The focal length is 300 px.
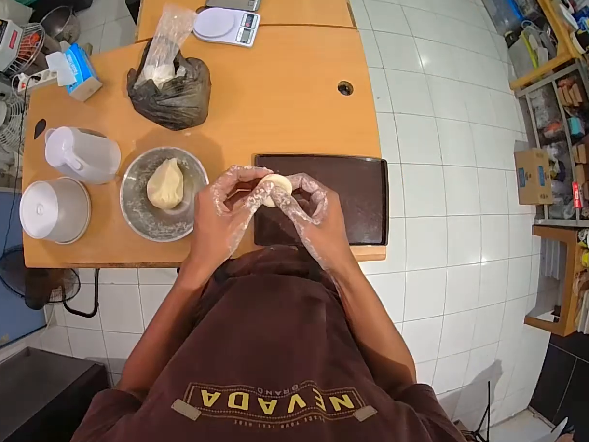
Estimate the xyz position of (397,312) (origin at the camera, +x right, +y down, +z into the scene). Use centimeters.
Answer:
(60.1, 50.1, 155.8)

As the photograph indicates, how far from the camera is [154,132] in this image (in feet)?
2.479

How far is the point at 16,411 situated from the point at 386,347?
148.2cm

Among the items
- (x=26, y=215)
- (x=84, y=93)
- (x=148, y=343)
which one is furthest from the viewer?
(x=84, y=93)

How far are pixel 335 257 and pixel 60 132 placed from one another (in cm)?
69.3

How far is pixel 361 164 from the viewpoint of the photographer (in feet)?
2.689

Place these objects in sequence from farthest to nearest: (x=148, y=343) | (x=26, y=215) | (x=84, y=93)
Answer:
(x=84, y=93), (x=26, y=215), (x=148, y=343)

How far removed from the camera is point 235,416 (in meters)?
0.198

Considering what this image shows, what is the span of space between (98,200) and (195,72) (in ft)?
1.521

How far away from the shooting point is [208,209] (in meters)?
0.338

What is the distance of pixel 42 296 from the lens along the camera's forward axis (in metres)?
1.100

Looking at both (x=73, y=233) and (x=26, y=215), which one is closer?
(x=26, y=215)

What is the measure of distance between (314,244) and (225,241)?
106mm

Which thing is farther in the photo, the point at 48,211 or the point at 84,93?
the point at 84,93

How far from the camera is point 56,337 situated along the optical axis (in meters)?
1.291

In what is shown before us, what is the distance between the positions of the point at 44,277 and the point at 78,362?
59.9 cm

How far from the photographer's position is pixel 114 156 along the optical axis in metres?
0.702

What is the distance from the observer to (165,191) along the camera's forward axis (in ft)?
2.312

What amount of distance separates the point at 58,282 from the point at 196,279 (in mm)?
1475

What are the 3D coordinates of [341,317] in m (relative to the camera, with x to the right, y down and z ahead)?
(0.075, 0.144, 0.430)

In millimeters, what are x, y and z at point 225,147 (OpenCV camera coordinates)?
(-187, -205, 791)

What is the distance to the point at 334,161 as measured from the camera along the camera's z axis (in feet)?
2.679

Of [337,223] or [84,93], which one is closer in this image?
[337,223]
